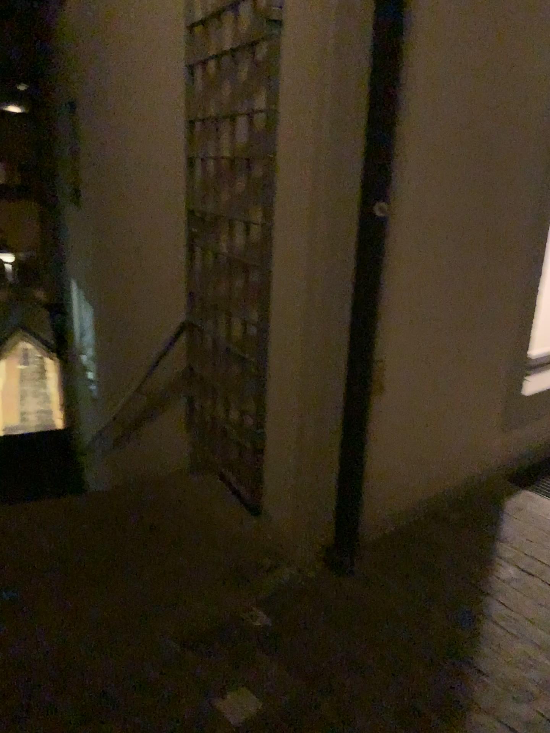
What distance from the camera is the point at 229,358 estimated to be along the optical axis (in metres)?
2.79

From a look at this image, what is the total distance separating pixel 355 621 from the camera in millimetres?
1921

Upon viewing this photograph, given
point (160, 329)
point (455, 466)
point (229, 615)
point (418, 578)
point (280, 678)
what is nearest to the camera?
point (280, 678)

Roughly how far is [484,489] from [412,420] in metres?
0.71

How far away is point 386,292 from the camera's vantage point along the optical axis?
188 cm

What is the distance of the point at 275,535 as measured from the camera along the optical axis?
2.28 metres

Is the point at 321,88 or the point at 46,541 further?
the point at 46,541

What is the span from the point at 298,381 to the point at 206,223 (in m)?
1.19

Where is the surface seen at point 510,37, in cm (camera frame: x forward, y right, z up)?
(206, 80, 109)

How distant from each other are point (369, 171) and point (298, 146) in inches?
14.1

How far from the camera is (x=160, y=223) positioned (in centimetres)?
395

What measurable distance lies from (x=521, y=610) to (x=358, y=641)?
0.59m

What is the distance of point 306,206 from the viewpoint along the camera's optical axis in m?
1.94

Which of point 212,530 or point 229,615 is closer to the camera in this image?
point 229,615

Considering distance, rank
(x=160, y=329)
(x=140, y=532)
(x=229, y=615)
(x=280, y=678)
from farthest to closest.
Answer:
(x=160, y=329), (x=140, y=532), (x=229, y=615), (x=280, y=678)

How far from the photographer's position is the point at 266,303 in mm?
2299

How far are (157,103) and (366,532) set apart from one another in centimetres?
293

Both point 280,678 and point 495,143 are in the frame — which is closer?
point 280,678

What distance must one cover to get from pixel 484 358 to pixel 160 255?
2.31 metres

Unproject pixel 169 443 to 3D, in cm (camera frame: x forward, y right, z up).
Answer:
(424, -73, -59)

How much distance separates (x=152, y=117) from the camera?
390 cm

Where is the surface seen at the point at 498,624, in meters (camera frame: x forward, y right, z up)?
(1.93, 0.71, -0.84)

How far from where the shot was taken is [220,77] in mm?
2623
